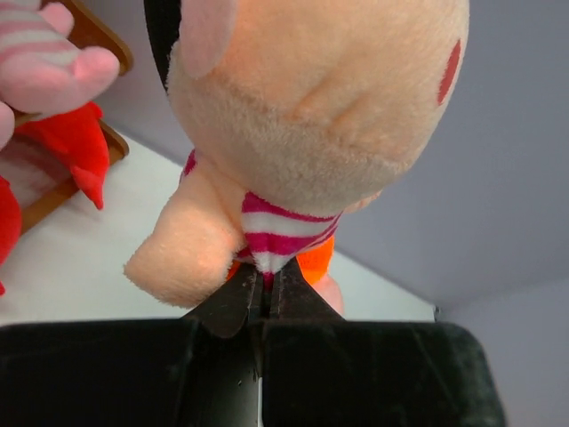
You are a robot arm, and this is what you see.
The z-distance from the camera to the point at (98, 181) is 42.1 centimeters.
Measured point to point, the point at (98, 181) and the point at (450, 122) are 44.3 centimeters apart.
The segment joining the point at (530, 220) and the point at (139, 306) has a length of 61.1 centimeters.
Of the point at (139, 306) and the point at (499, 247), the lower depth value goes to the point at (139, 306).
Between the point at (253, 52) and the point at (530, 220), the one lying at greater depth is the point at (530, 220).
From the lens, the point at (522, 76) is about 37.7 centimeters away.
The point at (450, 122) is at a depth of 43.7 centimeters.
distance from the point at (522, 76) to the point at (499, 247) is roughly 36.1 centimeters
